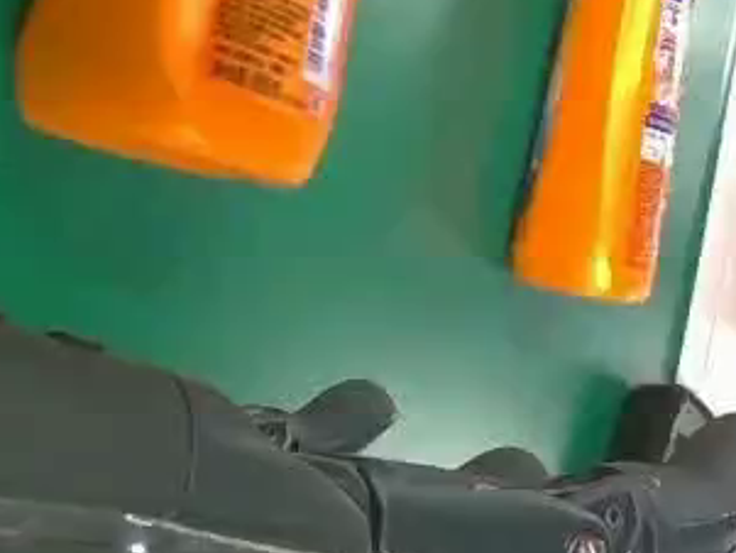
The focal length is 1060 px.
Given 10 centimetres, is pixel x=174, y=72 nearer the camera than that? no
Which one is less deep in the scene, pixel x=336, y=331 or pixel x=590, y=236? pixel x=336, y=331
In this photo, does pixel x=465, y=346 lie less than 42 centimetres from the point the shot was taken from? no
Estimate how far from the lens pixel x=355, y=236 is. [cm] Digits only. 47.0
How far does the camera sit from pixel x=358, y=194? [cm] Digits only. 46.5
